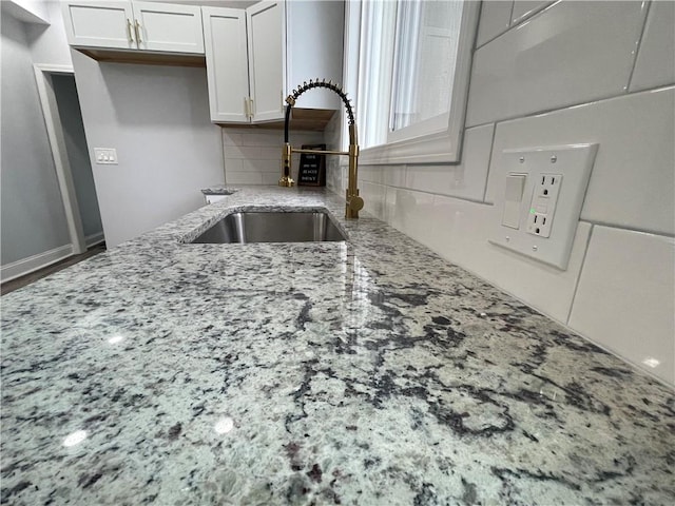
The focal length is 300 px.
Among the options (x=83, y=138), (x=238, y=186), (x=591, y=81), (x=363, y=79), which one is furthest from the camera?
(x=83, y=138)

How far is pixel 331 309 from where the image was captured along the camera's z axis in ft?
1.29

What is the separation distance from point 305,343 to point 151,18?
9.55 ft

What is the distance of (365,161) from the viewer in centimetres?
123

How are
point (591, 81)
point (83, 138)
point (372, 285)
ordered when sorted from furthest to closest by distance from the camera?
1. point (83, 138)
2. point (372, 285)
3. point (591, 81)

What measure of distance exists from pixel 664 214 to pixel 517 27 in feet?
1.09

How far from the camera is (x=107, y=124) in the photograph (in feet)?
8.91

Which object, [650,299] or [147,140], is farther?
[147,140]

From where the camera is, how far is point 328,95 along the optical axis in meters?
1.92

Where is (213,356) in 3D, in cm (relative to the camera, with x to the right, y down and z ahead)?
(-12, 10, 28)

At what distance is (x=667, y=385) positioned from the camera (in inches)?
10.3

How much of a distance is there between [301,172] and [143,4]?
1.60 m

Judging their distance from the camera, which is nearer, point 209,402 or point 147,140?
point 209,402

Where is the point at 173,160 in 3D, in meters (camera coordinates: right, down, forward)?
(-1.58, -0.89, 2.86)

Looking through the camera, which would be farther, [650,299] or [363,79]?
[363,79]

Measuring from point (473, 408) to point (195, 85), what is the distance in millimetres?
3311

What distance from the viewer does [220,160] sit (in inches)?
114

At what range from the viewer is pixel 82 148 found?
12.4 feet

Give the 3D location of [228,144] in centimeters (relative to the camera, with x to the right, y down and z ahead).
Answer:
(-105, -104, 286)

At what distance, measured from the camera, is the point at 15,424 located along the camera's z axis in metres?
0.20

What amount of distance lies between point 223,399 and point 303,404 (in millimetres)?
62

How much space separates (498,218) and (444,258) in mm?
177

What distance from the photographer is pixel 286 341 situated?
314 millimetres
